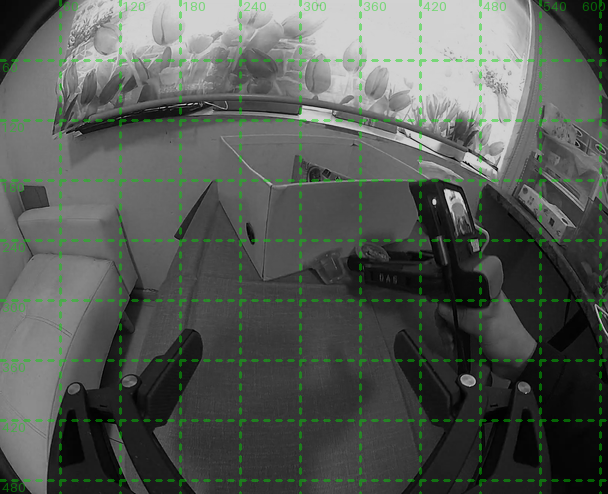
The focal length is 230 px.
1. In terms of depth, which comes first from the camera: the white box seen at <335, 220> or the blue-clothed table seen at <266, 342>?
The blue-clothed table.
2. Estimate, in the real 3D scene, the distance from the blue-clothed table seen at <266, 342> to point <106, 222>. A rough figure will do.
656 millimeters.
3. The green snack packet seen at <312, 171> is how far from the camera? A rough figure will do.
393 millimeters.
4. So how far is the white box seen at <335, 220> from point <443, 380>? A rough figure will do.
217 millimeters.
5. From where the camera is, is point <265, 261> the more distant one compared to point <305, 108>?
Nope.
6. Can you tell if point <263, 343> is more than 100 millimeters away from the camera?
Yep.
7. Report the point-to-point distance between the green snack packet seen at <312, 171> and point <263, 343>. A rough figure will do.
303 millimeters.
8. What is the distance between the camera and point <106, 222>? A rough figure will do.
517 millimeters.
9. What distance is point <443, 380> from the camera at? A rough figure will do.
65 millimeters.
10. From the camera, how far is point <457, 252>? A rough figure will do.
159 millimeters.
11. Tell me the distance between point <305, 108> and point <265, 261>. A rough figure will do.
686 millimeters.
